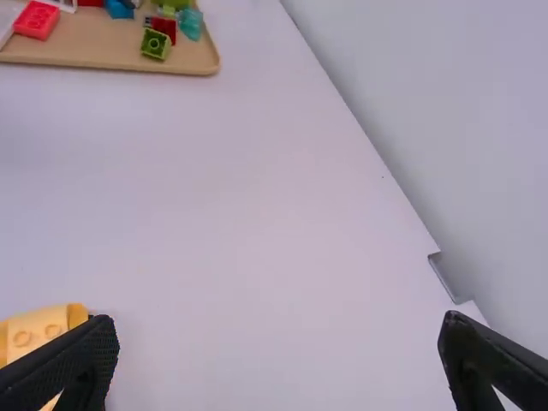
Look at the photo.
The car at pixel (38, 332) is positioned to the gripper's left.
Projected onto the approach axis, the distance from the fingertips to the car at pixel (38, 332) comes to 3.3 inches.
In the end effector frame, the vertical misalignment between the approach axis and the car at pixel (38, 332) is 3.5 inches down.
